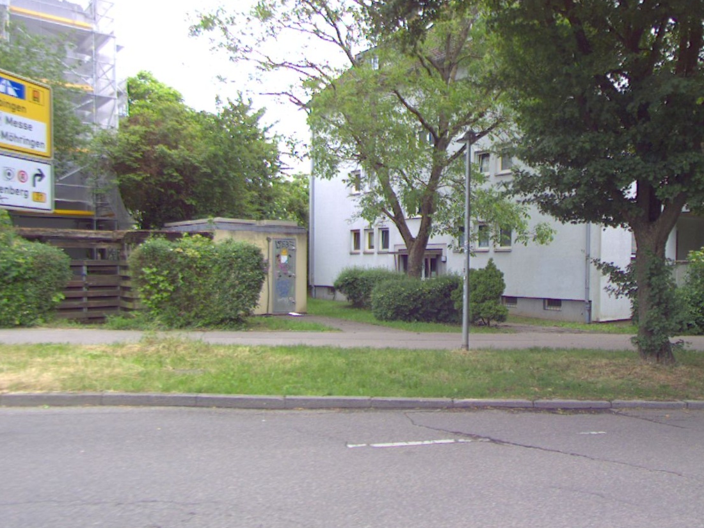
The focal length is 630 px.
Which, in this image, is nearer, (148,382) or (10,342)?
(148,382)

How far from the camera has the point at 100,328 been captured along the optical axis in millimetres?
13495

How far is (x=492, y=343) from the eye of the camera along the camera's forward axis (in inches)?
473

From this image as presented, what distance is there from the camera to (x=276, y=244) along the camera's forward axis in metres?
19.6

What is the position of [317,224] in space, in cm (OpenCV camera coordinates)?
(-175, -196, 3344)

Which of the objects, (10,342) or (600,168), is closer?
(600,168)

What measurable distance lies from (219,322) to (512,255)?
463 inches

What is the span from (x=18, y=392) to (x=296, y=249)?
13157mm

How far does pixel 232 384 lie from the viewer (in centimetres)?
784

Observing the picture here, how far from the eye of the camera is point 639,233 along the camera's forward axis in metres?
8.94

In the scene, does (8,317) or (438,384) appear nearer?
(438,384)

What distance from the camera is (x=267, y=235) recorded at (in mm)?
19502

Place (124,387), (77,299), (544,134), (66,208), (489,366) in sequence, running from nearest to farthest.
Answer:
(124,387)
(544,134)
(489,366)
(77,299)
(66,208)

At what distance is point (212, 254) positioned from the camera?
15.0 meters

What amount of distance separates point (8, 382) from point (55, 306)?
10.9 metres

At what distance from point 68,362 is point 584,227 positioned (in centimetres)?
1629

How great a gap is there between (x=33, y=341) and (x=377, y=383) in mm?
5975

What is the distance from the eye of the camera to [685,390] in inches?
314

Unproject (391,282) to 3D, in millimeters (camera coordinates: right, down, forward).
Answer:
(1161, 510, 18088)

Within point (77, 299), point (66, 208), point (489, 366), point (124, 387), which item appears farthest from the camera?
point (66, 208)

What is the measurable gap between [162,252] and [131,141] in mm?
7431

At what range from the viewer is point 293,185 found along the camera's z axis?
38.3m

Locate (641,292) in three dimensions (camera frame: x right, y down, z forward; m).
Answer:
(4.28, 0.40, 8.89)
